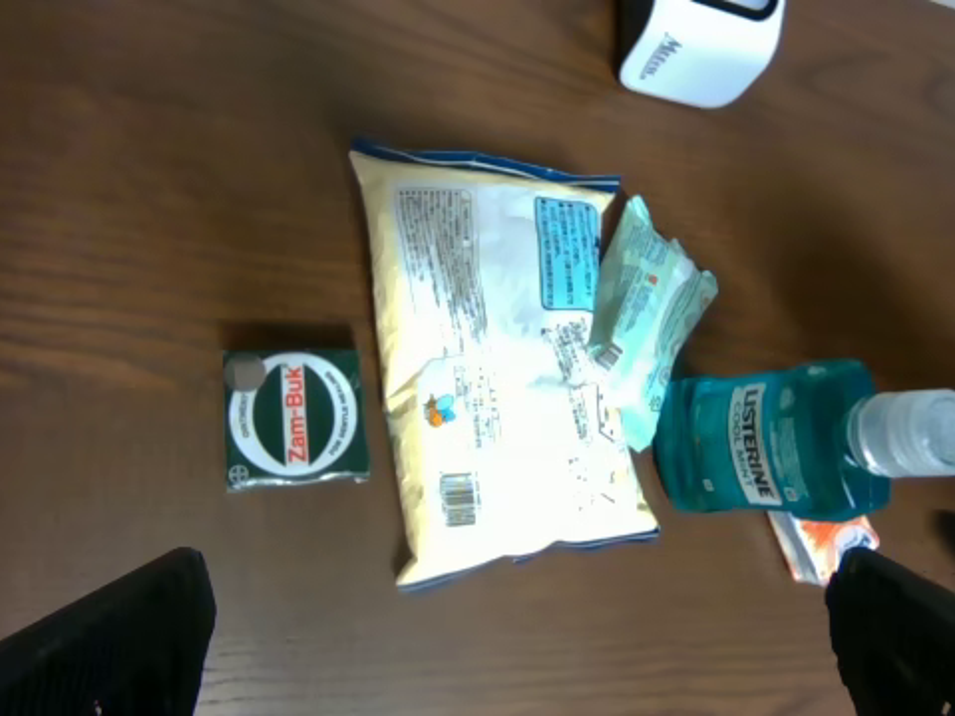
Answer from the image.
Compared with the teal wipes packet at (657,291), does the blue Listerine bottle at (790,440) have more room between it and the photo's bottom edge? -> no
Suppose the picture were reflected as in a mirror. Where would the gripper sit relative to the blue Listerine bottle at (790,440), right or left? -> right
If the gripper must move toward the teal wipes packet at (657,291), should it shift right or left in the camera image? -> right
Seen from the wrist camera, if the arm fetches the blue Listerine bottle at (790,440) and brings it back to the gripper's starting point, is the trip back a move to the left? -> yes
